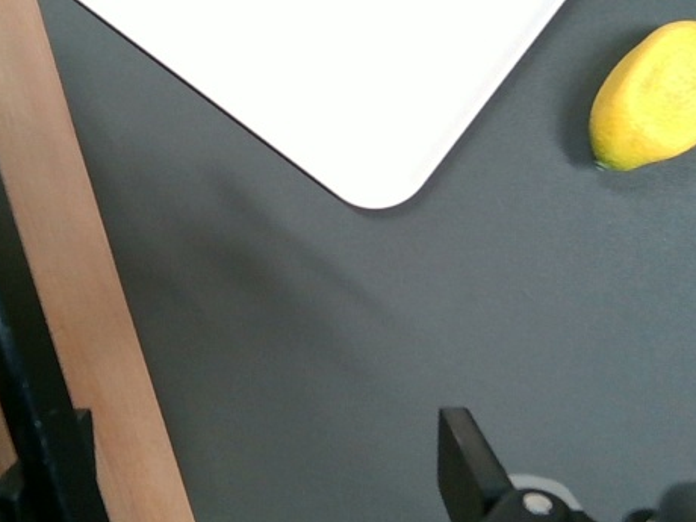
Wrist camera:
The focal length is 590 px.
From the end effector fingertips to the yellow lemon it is 26.4 centimeters.
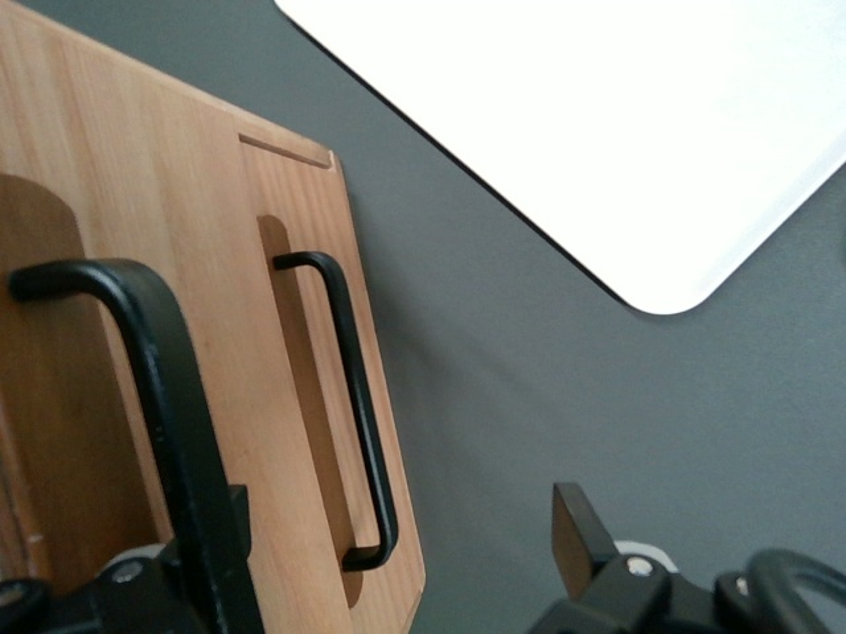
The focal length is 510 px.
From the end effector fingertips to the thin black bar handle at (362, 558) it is 13.6 centimeters.
